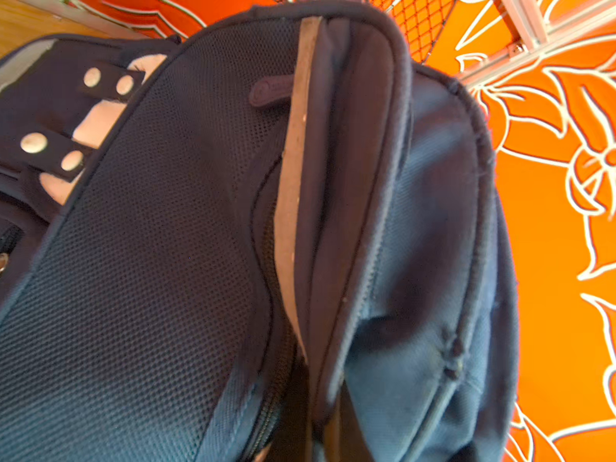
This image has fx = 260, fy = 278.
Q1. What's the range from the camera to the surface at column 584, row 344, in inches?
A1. 16.5

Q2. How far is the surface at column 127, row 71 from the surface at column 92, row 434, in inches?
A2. 8.8

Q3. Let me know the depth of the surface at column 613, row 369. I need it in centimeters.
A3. 39.6

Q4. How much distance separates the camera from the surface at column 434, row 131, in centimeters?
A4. 8.2

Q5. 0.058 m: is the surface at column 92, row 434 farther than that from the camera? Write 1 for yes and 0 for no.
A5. 1

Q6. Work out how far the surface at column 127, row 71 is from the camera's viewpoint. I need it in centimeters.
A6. 20.4

